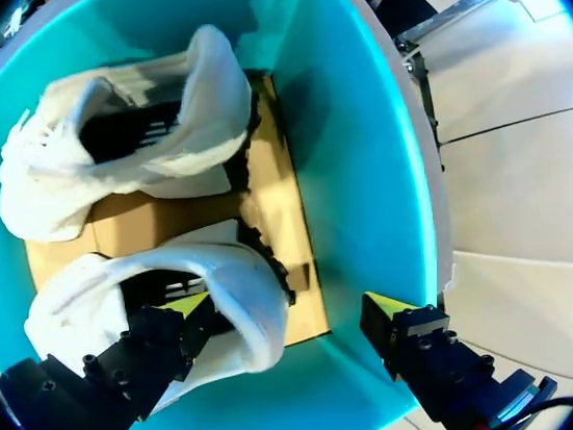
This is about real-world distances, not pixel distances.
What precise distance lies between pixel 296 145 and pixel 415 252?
0.442 ft

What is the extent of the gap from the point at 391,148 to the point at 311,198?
0.103 m

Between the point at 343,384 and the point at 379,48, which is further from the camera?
the point at 343,384

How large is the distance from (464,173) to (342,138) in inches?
53.22

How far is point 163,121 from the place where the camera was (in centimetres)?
13.7

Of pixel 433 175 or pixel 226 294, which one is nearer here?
pixel 226 294

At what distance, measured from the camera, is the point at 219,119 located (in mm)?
97

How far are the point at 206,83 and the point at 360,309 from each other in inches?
6.33

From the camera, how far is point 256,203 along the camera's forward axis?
0.195 metres

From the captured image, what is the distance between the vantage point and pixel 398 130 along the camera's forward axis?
7.6 cm

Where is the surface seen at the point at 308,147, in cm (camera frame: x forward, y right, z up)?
(16.4, 1.7, 5.2)

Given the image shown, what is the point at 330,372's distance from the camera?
0.145 meters

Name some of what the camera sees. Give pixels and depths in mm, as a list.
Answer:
- shoebox (364,166): 105 mm

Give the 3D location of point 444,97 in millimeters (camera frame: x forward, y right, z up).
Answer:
(1054, 1079, 802)

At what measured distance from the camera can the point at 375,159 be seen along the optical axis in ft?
0.313

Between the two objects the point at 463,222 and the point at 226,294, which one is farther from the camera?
the point at 463,222

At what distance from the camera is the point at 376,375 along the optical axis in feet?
0.401

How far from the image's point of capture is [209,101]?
8.3 centimetres
